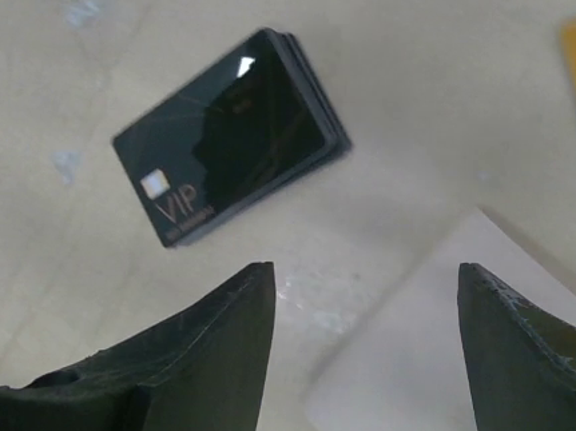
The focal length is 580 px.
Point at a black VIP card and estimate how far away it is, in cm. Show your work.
Location: (245, 130)
Opposite edges: (193, 80), (261, 196)
Size in the image = √((261 - 193)² + (196 - 80)²) = 134 px
True size ≈ 5.5 cm
Depth = focal length · true size / size in the image = 580 · 5.5 / 134 = 23.8 cm
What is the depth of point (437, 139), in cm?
21.8
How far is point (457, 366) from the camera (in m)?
0.22
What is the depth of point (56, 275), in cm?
27.3
